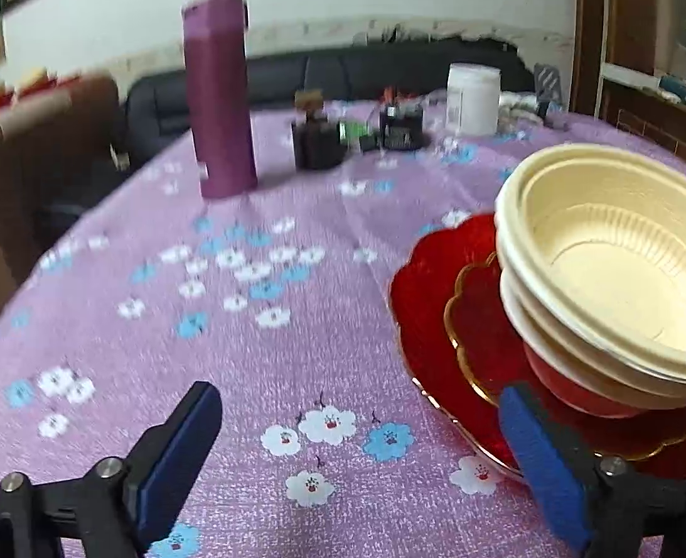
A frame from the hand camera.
**nearer the camera? pixel x=322, y=32 or pixel x=254, y=309**
pixel x=254, y=309

**How far is pixel x=522, y=65 from where the picture was taken? Measure in cm. No need to be exact.**
140 centimetres

**How far off is pixel x=186, y=208 from whoever took this picture? Measure in cm. No need to be exact.**
38 centimetres

**How far does the camera sit from pixel x=395, y=145? Measure in cm. No need to be exact.**
49 centimetres

